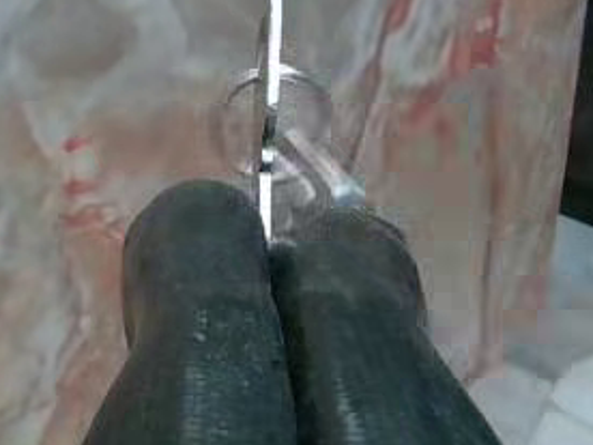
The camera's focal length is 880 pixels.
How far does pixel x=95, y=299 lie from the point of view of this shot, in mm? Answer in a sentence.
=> Pixel x=95, y=299 has a depth from the camera of 460 mm.
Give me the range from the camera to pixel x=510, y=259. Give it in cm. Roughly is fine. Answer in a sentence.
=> The camera sees pixel x=510, y=259 at a depth of 88 cm.
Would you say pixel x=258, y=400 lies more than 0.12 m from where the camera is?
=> No.
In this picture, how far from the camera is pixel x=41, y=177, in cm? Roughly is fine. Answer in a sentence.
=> The camera sees pixel x=41, y=177 at a depth of 41 cm.
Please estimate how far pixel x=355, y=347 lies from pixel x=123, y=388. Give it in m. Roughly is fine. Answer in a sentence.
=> Measured in 3D, the distance from pixel x=355, y=347 to pixel x=123, y=388 is 0.02 m.
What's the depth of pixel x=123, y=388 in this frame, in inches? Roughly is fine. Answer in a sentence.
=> From where the picture was taken, pixel x=123, y=388 is about 3 in away.
